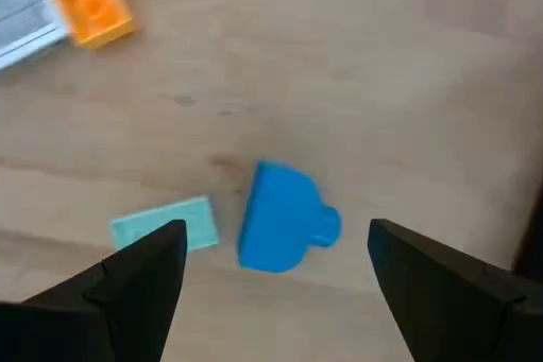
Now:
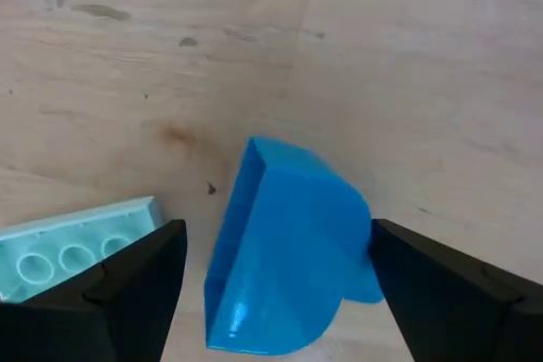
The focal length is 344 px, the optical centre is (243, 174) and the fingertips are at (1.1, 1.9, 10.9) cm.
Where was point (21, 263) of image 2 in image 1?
[132, 235]
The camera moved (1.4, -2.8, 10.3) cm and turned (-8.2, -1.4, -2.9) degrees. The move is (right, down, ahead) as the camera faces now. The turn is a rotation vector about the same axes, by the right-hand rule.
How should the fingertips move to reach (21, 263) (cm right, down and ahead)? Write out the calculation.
In image 1: (132, 235)
Lens distortion: small
Without the rotation = (132, 235) rotated by (8.2, 1.4, 2.9) degrees = (141, 180)
Parallax in x = 141 - 21 = 120 px
Pixels from centre = 141 - 243 = -102 px
Depth = (focal length * move right - pixels from centre * move ahead) / parallax = (344 * 1.4 - (-102) * 10.3) / 120 = (481.6 - (-1050.6)) / 120 = 1532.2 / 120 = 12.8 cm
Right of the camera ≈ -8.4 cm
Down from the camera ≈ 3.4 cm
Offset = (right, down, depth) - fingertips = (-8.4, 3.4, 12.8) - (1.1, 1.9, 10.9) = (-9.5, 1.5, 1.9) cm
Would the fingertips close on that exact spot? no
